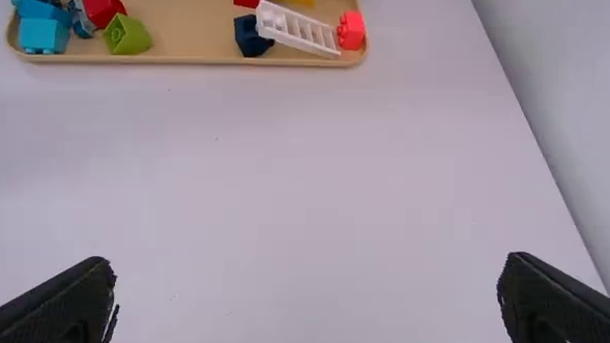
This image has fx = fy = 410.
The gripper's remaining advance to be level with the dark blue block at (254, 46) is 35.3 cm.
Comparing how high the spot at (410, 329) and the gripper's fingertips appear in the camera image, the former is lower.
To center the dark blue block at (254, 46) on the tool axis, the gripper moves 5.8 cm left and 3.6 cm down.
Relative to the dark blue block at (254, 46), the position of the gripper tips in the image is lower.
